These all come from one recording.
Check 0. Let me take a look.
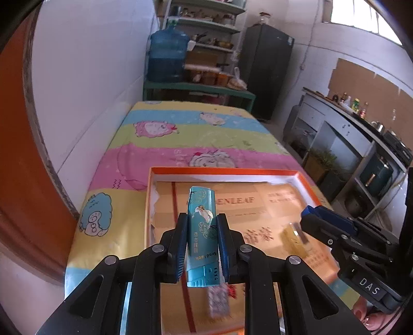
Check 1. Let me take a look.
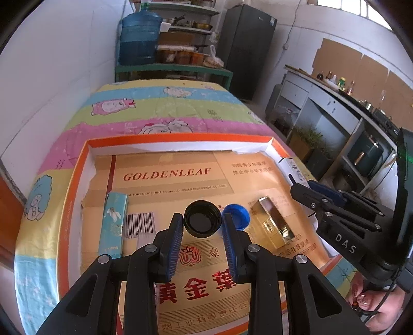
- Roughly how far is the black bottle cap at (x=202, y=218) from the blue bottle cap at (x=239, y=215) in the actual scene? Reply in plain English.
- The blue bottle cap at (x=239, y=215) lies at a distance from the black bottle cap at (x=202, y=218) of about 5.8 cm.
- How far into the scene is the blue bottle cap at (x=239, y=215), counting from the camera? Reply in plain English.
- Relative to the camera, the blue bottle cap at (x=239, y=215) sits at a depth of 16.6 cm.
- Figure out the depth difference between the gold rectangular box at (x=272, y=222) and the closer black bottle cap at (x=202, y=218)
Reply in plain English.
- How much farther the gold rectangular box at (x=272, y=222) is than the black bottle cap at (x=202, y=218) from the camera: 3.3 cm.
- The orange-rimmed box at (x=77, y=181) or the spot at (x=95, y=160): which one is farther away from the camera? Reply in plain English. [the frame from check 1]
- Between the orange-rimmed box at (x=77, y=181) and the spot at (x=95, y=160), the one lying at greater depth is the spot at (x=95, y=160).
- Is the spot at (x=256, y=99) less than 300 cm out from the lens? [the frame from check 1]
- yes
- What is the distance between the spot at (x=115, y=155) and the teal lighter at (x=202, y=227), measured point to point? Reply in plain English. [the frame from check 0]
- In the real scene, the spot at (x=115, y=155) and the teal lighter at (x=202, y=227) are separated by 26.4 cm, point to point.
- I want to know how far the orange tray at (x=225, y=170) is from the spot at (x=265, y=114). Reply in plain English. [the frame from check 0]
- The real-world distance between the orange tray at (x=225, y=170) and the spot at (x=265, y=114) is approximately 232.6 cm.
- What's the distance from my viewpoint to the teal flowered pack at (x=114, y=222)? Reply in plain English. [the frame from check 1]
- The z-distance from the camera to the teal flowered pack at (x=114, y=222) is 12.6 cm.
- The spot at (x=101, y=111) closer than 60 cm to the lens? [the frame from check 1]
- yes
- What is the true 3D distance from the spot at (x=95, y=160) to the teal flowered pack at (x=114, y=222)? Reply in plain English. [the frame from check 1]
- From the spot at (x=95, y=160) to the teal flowered pack at (x=114, y=222) it is 11.3 cm.
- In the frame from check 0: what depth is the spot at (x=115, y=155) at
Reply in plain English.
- Seen from the camera, the spot at (x=115, y=155) lies at a depth of 28.9 cm.
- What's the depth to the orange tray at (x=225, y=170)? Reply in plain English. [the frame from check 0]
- The estimated depth of the orange tray at (x=225, y=170) from the camera is 26.6 cm.
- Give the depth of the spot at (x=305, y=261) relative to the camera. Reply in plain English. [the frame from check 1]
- The camera is separated from the spot at (x=305, y=261) by 5.7 cm.
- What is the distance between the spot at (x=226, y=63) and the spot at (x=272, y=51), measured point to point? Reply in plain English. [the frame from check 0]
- In the real scene, the spot at (x=226, y=63) and the spot at (x=272, y=51) are separated by 68.8 cm, point to point.
